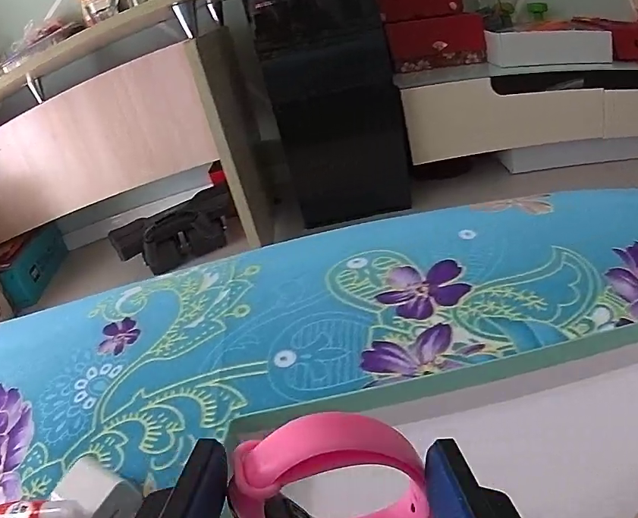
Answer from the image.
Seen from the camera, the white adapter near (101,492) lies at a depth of 21.4 centimeters.
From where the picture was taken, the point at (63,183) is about 138.7 centimeters away.
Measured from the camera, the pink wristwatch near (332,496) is 20.8 centimeters away.
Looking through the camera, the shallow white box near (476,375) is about 22.3 centimeters away.
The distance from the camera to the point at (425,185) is 141.0 centimeters.
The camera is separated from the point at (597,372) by 22.2 centimeters.
